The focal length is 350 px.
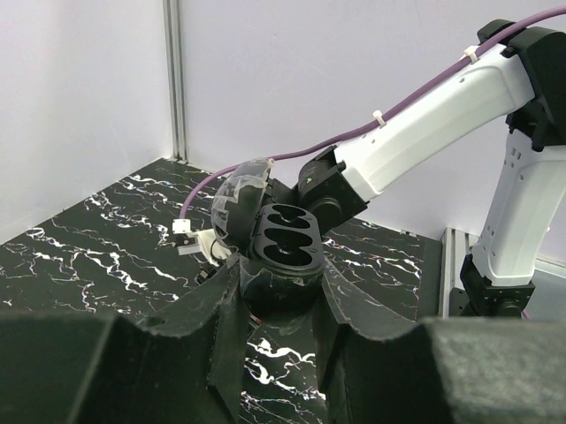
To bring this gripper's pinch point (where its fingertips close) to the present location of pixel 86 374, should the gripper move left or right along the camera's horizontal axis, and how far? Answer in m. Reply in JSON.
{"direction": "left", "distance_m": 0.016}

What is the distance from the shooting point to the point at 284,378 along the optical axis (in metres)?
0.457

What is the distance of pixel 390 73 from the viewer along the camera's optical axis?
0.688m

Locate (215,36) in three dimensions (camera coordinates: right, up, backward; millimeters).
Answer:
(-158, 410, -785)

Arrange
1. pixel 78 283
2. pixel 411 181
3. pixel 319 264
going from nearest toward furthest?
pixel 319 264
pixel 78 283
pixel 411 181

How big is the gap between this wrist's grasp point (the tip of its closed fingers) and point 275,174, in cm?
76.4

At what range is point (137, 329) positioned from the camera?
1.33 inches

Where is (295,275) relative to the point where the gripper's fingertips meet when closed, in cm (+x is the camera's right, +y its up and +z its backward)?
(0.5, 0.3, 5.4)

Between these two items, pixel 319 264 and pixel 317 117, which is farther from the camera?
pixel 317 117

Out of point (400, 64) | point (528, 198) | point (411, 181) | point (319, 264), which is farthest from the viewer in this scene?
point (411, 181)

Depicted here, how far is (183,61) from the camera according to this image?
0.843 m

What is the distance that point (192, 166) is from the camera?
91.3cm

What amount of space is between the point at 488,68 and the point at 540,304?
536 millimetres

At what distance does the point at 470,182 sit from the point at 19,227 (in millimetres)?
899

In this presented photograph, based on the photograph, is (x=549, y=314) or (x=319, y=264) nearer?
(x=319, y=264)

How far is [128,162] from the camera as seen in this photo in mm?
833

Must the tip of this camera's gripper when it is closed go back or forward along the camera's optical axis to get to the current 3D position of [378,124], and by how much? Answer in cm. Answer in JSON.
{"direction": "forward", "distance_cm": 20.2}

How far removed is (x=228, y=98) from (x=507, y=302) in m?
0.713

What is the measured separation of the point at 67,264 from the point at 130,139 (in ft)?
1.162

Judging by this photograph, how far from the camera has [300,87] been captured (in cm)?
76.9

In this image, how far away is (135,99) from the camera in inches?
31.18

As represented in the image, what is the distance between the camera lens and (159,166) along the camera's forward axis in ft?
2.933

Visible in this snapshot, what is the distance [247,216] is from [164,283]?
0.523 meters

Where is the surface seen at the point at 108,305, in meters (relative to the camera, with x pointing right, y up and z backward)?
(-0.268, -0.138, -0.522)

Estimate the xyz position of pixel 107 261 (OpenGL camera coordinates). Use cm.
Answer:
(-30.8, -8.2, -59.7)

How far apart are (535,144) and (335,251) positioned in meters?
0.408

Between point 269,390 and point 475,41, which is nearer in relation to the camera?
point 269,390
